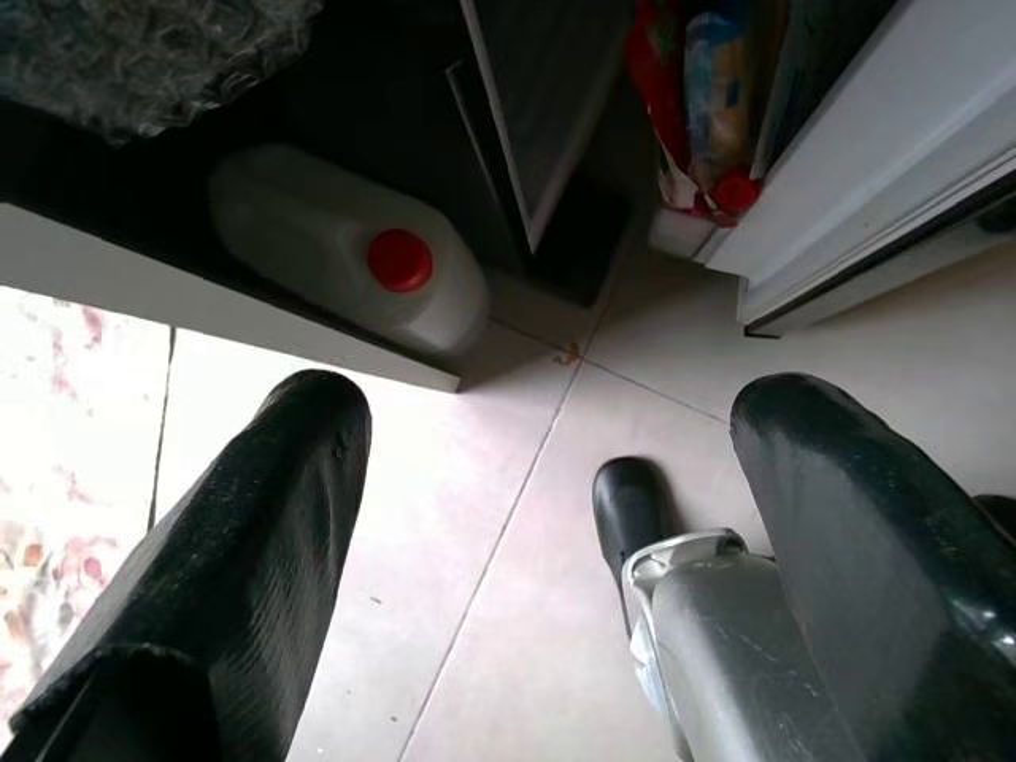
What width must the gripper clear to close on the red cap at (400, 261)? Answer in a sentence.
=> The real-world width of the red cap at (400, 261) is close to 4.3 cm.
